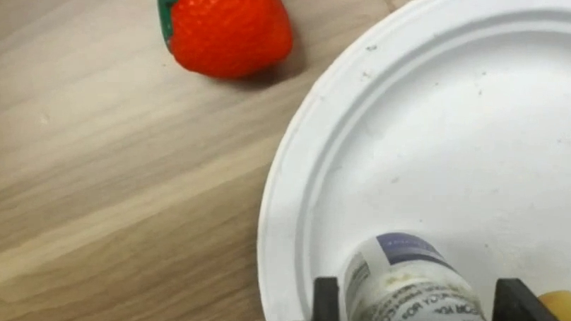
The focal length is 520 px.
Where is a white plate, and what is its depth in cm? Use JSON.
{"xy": [534, 126], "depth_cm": 22.0}
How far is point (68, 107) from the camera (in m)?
0.222
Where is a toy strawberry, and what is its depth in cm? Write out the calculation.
Location: (223, 16)
Edge pixels: (162, 29), (290, 29)
Span in the image = 290 - 162 = 128 px
Real span ≈ 4.5 cm
Distance = focal length · real span / span in the image = 520 · 4.5 / 128 = 18.3 cm
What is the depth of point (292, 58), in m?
0.217
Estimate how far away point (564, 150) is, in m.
0.222
